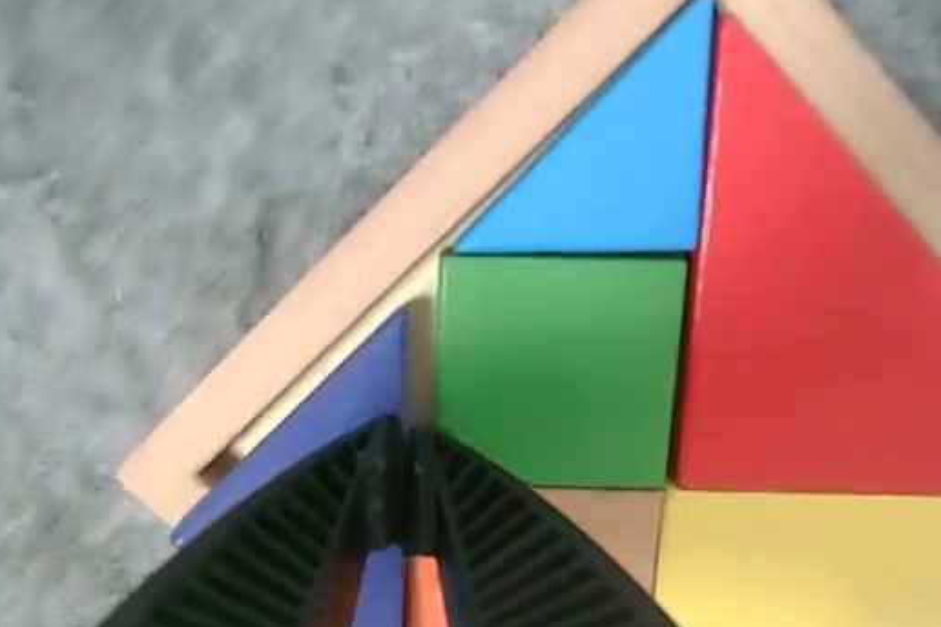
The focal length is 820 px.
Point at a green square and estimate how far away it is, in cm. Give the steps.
Location: (557, 347)
Edge pixels: (438, 370), (675, 372)
Size in pixels = √((675 − 438)² + (372 − 370)²) = 237 px
Actual size ≈ 3.5 cm
Distance = focal length × actual size ÷ size in pixels = 820 × 3.5 ÷ 237 = 12.1 cm
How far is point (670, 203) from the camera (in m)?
0.12
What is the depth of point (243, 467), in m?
0.13
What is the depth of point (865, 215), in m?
0.12
